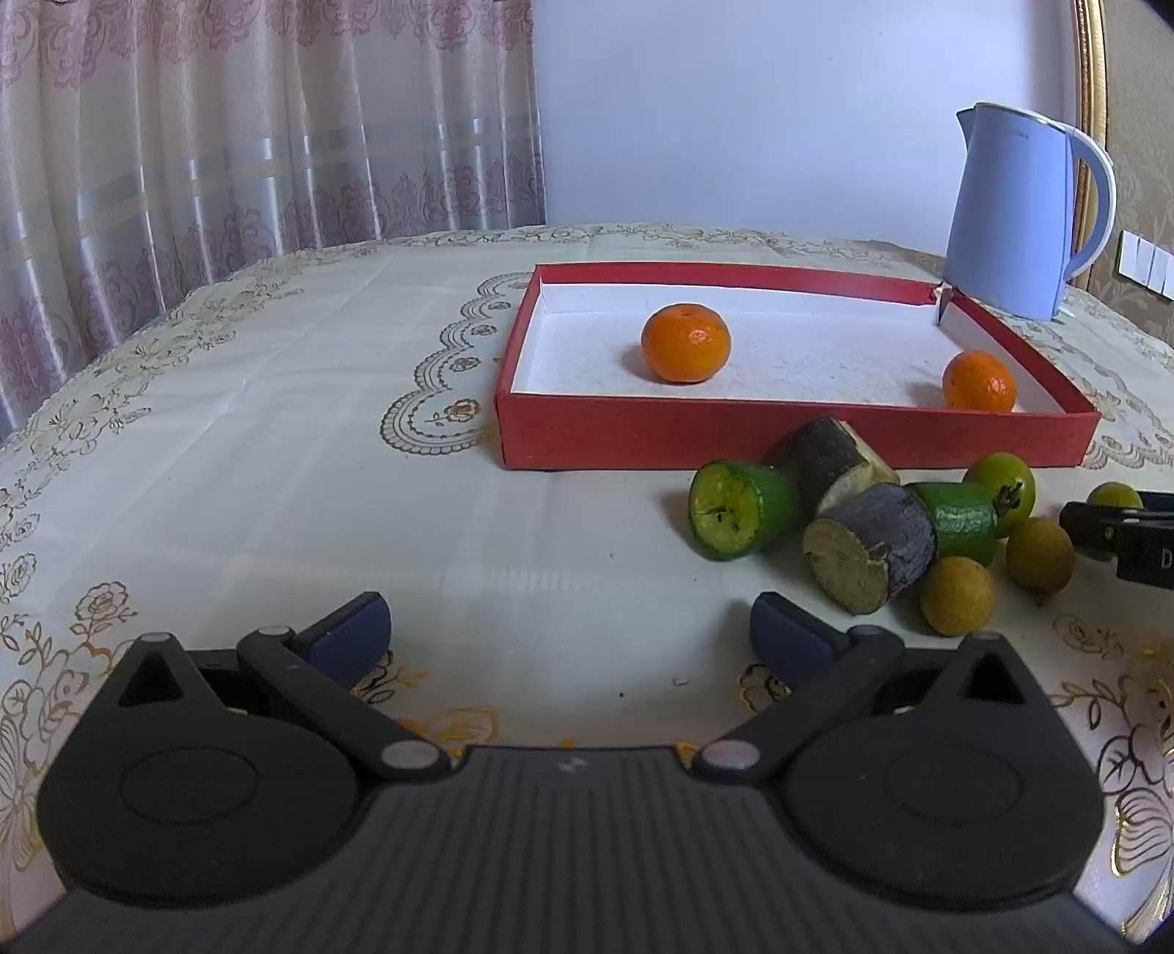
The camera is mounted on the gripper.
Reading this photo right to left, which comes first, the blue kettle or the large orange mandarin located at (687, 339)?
the blue kettle
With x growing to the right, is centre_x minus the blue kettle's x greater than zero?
no
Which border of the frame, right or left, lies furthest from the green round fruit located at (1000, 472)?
left
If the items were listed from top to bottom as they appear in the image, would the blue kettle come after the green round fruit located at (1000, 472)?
no
